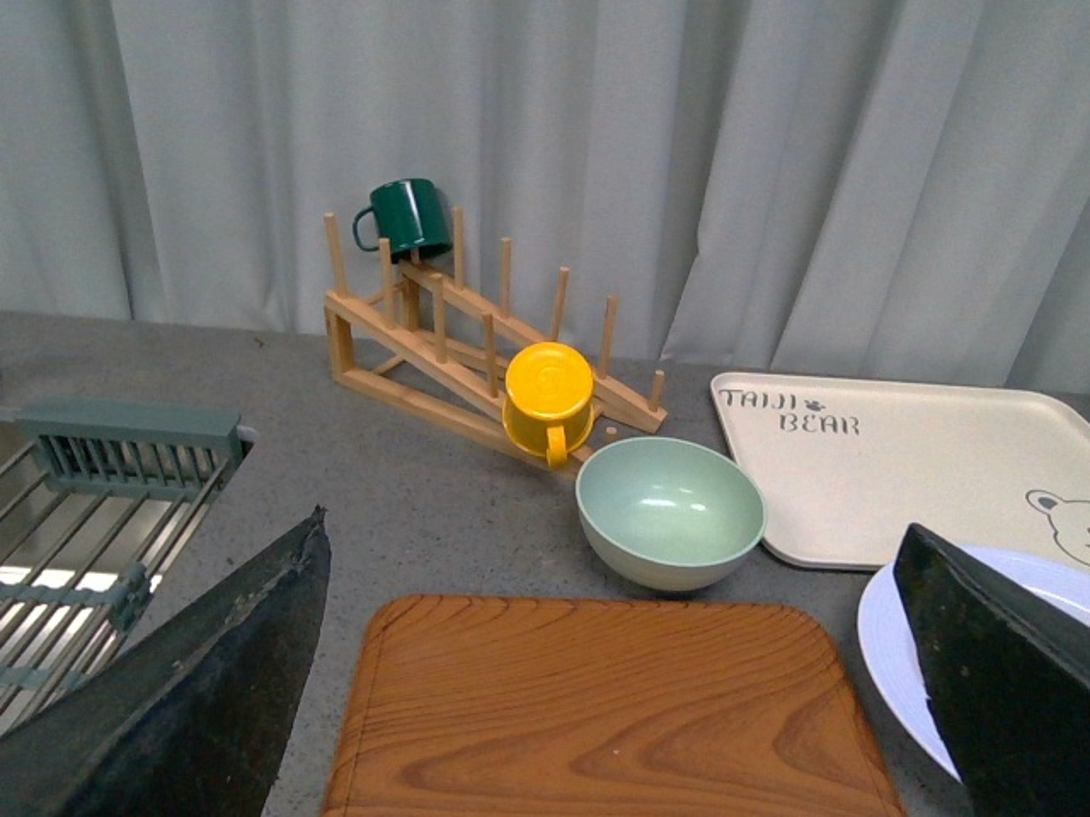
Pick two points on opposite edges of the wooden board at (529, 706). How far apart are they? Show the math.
Physical size ~ 30.4 cm
Endpoints: (348, 706), (859, 706)
Apparent size = 859 - 348 = 511 px
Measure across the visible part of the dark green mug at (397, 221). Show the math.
Physical size ~ 7.0 cm
Endpoints: (388, 184), (405, 254)
Apparent size = sqrt((405 - 388)**2 + (254 - 184)**2) = 72 px
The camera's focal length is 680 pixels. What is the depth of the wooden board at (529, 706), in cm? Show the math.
Depth = focal length * physical size / apparent size = 680 * 30.4 / 511 = 40.5 cm
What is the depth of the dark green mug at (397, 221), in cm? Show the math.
Depth = focal length * physical size / apparent size = 680 * 7.0 / 72 = 66.1 cm
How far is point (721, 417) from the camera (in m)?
0.67
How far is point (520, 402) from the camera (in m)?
0.51
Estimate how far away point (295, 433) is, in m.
0.63
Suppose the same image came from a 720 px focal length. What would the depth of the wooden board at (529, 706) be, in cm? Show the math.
Depth = focal length * physical size / apparent size = 720 * 30.4 / 511 = 42.8 cm
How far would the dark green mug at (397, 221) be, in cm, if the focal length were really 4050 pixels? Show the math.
Depth = focal length * physical size / apparent size = 4050 * 7.0 / 72 = 393.8 cm
